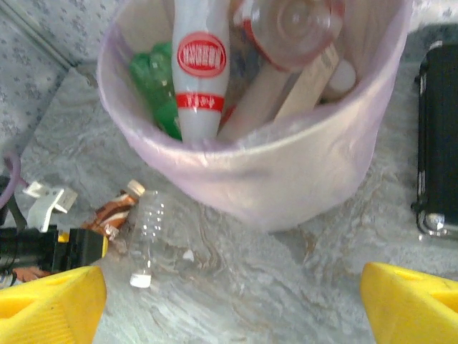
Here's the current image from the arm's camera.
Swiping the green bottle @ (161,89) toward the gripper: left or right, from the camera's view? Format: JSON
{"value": "right"}
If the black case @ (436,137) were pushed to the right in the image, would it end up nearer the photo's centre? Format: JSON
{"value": "no"}
